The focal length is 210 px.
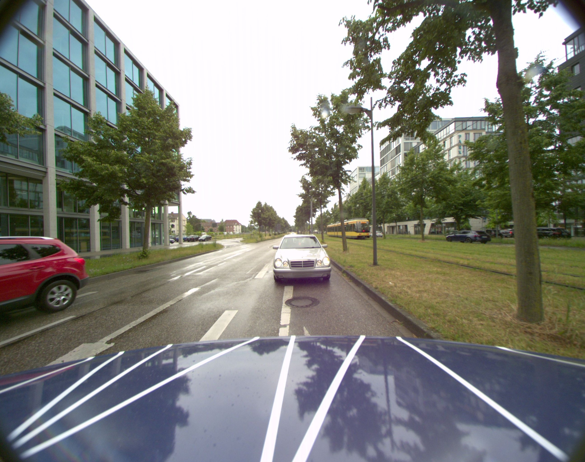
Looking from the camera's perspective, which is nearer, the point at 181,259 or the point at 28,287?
the point at 28,287

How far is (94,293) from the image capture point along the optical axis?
6.46 metres

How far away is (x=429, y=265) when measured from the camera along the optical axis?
892 centimetres

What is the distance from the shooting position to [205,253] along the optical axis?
17.2 m

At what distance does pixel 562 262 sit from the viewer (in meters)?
8.68

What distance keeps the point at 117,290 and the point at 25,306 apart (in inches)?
108

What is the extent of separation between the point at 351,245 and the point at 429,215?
929 inches

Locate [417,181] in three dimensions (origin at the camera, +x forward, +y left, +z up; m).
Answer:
(21.38, -12.87, 5.34)

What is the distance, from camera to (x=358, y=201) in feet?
134

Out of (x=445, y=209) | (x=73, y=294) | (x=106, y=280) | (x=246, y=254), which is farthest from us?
(x=445, y=209)

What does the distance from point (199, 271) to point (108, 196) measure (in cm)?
674

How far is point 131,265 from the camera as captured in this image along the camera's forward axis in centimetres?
1043

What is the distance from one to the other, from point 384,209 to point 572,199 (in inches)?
671

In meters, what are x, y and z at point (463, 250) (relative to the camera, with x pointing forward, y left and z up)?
(14.44, -11.95, -1.19)

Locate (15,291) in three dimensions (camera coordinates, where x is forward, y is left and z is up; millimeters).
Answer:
(3743, 5061, -1055)

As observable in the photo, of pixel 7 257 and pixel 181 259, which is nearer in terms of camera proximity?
pixel 7 257

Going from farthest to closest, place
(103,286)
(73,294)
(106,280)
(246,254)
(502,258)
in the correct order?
1. (246,254)
2. (502,258)
3. (106,280)
4. (103,286)
5. (73,294)

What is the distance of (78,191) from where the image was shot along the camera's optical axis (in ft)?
37.4

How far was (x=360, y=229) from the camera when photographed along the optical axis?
33561mm

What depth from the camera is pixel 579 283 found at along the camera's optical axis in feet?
18.5

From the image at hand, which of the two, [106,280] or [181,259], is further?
[181,259]

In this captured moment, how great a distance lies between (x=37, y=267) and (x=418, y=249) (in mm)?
18082

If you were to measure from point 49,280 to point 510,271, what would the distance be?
12.9 m
